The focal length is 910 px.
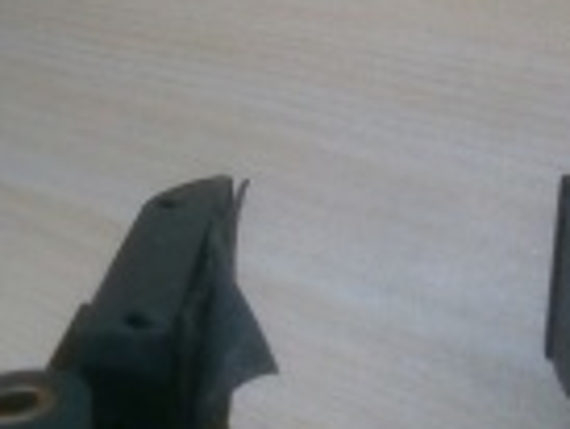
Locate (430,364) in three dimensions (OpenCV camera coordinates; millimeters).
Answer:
(23, 23, 140)

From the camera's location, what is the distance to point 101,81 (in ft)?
0.653

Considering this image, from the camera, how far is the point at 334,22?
18.0 centimetres

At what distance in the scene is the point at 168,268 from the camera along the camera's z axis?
0.273 ft

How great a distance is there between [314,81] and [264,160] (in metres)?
0.019

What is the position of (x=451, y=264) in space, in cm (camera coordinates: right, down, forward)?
(2.7, 0.8, 14.7)

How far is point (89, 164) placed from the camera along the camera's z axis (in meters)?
0.189

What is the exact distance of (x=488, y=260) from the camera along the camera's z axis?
14.4 centimetres

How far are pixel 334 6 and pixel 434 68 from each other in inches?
1.11

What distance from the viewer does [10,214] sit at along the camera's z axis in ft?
0.627

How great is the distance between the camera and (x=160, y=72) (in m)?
0.193

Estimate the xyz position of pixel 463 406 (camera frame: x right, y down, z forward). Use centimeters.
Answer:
(2.7, 2.9, 13.5)

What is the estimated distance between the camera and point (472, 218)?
5.86 inches

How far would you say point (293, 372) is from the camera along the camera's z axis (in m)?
0.149
